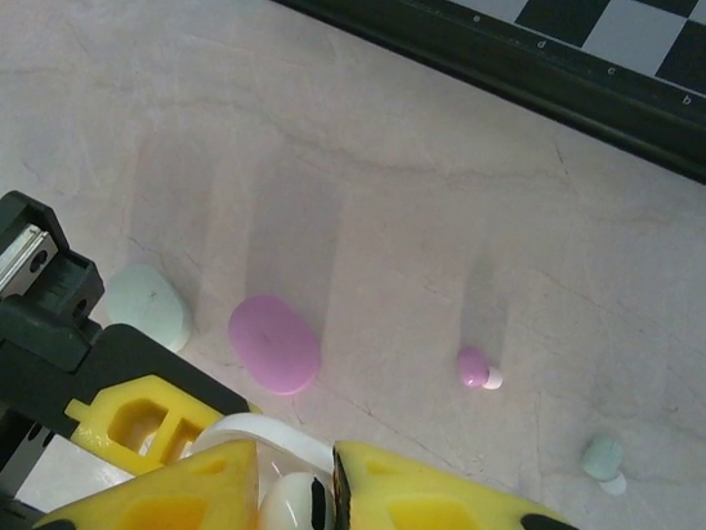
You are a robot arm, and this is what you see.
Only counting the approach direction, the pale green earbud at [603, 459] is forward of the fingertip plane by twelve centimetres.
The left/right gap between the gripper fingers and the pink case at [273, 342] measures one centimetre left.
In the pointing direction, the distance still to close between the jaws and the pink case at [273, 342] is seventeen centimetres.
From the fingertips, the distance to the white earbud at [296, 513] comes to one centimetre.
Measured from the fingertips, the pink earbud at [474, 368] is twenty-one centimetres away.
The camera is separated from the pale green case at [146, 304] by thirty centimetres.
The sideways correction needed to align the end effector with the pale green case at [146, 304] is nine centimetres left.
